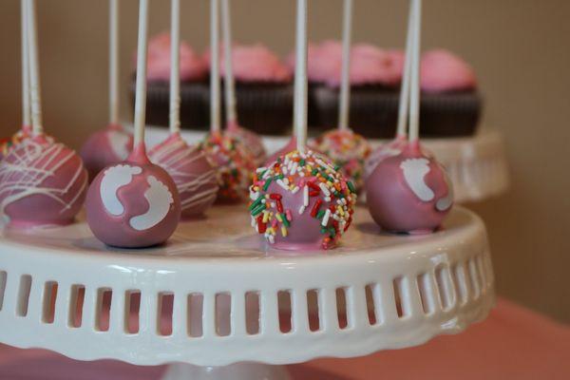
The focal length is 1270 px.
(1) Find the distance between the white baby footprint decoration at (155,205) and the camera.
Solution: 57 cm.
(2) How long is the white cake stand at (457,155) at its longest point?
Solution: 25 cm.
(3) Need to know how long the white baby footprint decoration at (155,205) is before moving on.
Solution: 2 cm.
